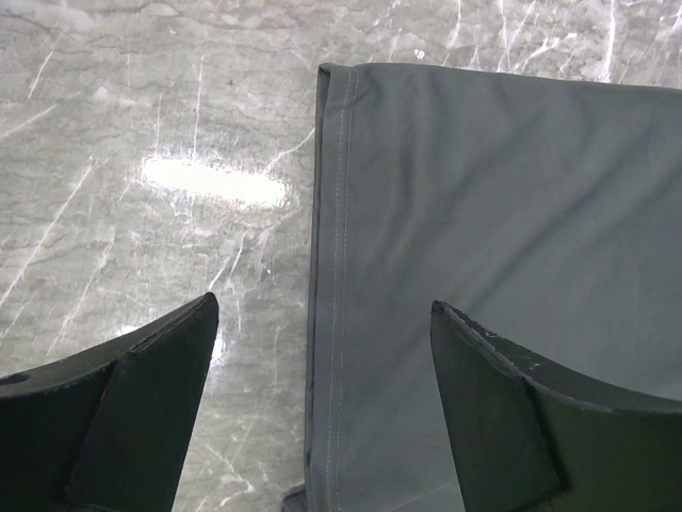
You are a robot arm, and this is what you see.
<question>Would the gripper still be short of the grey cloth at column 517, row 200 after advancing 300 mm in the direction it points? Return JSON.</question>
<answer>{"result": false}</answer>
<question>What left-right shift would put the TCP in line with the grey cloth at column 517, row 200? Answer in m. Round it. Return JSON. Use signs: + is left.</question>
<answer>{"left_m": -0.13}</answer>
